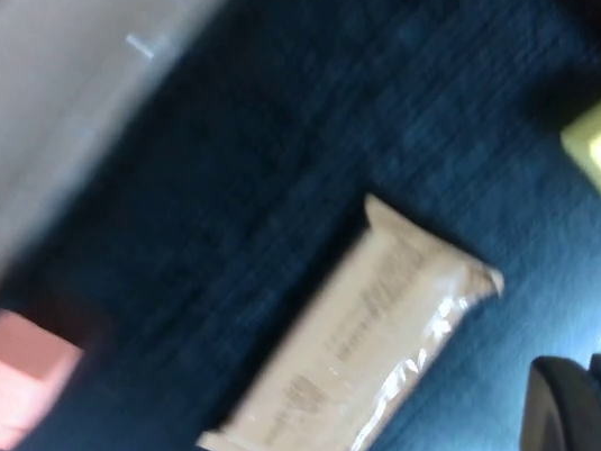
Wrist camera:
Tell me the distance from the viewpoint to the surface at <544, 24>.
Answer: Maybe 0.258 m.
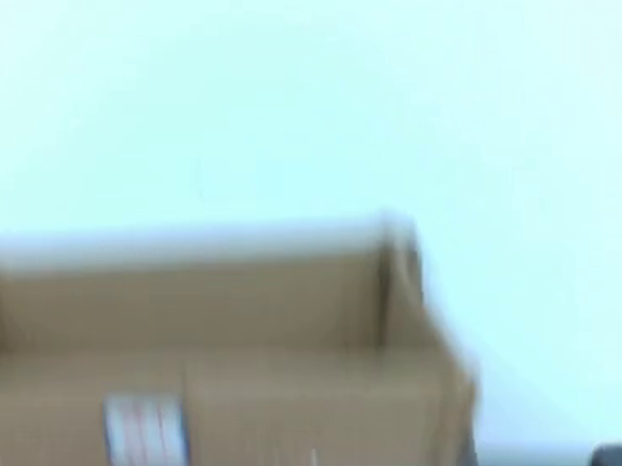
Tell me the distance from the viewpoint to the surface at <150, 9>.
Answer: Maybe 0.613 m.
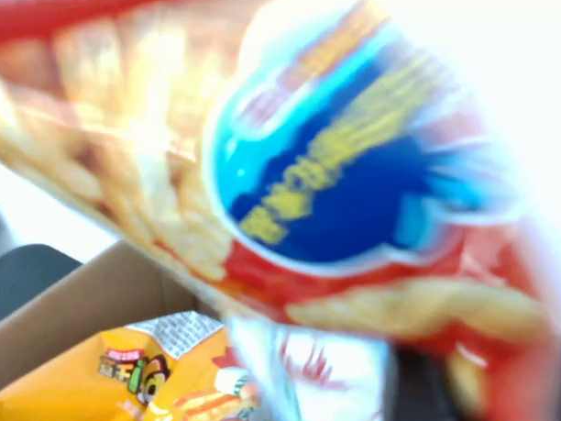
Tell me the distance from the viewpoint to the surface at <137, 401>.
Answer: Maybe 0.302 m.
